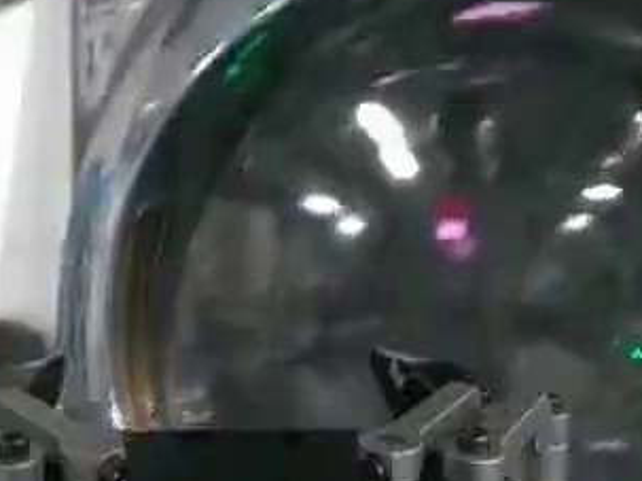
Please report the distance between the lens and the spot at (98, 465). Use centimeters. 13.1 cm
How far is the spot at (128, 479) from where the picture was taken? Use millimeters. 134 mm
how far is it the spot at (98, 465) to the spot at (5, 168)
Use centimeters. 190.3 cm
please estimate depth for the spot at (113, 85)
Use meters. 0.531 m
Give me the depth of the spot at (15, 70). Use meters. 1.778 m
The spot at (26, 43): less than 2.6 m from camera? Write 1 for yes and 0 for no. 1
